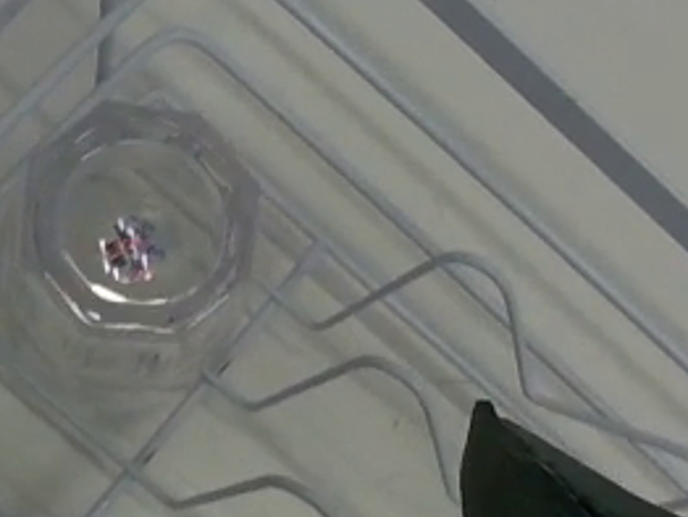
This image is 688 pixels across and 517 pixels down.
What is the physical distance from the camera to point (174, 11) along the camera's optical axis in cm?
30.5

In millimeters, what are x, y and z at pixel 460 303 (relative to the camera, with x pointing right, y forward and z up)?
(35, 315, -14)

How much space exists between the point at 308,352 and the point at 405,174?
0.211 feet

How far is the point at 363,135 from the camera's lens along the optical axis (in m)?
0.317

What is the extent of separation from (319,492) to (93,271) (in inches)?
4.79

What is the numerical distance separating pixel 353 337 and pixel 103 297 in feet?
0.397

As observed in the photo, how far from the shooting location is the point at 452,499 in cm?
29.9

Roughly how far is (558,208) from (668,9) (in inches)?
3.42

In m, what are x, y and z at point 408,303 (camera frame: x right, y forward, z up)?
(0.019, 0.309, -0.014)

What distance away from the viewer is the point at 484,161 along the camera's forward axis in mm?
329

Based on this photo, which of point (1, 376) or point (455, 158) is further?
point (455, 158)

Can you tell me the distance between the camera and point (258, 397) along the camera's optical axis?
28.6 cm

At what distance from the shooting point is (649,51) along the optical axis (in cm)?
36.0

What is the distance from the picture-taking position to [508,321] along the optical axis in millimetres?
318

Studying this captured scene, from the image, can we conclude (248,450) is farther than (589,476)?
Yes

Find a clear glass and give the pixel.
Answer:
(137, 253)

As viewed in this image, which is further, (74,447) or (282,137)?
(282,137)

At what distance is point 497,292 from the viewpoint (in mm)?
321
